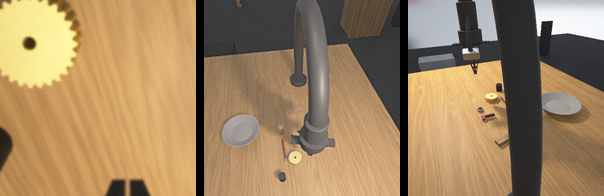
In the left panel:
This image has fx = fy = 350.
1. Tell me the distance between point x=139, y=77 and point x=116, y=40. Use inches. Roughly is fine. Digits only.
1
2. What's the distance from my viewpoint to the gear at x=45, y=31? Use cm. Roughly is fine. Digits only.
17
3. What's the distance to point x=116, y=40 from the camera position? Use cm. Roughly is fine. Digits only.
19
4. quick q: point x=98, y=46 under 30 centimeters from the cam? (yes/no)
Yes.
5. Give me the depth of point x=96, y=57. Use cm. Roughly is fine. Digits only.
20
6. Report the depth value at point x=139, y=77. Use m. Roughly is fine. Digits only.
0.20
